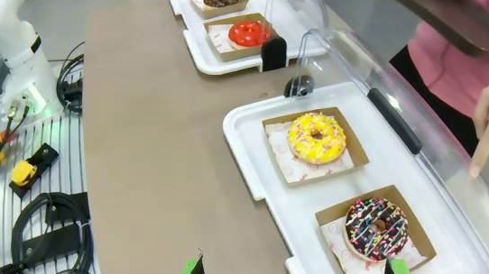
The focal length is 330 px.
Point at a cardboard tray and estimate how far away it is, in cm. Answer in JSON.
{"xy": [391, 193], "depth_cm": 49.3}
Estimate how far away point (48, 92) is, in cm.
71.2
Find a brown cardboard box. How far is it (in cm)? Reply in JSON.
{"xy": [208, 13], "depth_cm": 73.2}
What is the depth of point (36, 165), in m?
0.623
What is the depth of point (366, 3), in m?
2.719
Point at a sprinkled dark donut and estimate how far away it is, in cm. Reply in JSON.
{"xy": [376, 224], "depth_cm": 44.3}
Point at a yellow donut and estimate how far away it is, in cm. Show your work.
Position in the image: (317, 137)
Edges: (289, 138), (345, 138)
Apparent size = 345 − 289 = 56 px
Physical size ≈ 9.3 cm
Depth = focal length × physical size ÷ apparent size = 330 × 9.3 ÷ 56 = 54.8 cm
